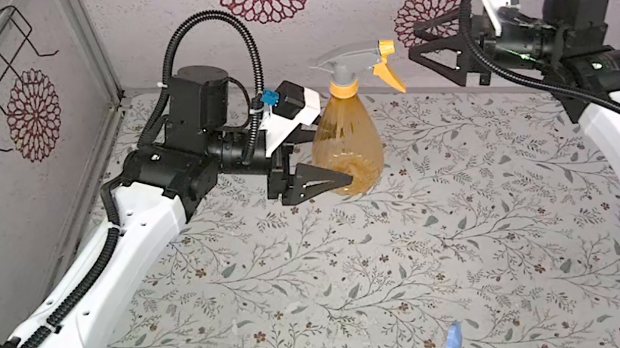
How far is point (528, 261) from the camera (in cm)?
96.7
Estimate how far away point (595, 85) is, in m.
0.561
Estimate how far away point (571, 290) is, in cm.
92.7
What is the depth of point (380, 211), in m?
1.036
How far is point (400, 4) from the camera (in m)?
1.111
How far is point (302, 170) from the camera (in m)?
0.608
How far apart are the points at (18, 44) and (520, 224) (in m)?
0.929
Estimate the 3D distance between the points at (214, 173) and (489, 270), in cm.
57.9
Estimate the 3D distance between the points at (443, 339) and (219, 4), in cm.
77.7
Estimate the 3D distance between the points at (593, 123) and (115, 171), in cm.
91.2
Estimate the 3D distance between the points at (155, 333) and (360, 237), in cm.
38.8
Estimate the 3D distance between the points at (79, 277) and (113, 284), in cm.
3.0
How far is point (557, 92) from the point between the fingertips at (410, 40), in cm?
19.2
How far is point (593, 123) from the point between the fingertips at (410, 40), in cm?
24.1
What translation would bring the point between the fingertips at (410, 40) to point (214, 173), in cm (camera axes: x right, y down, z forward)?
-23.0, 16.6, -8.8
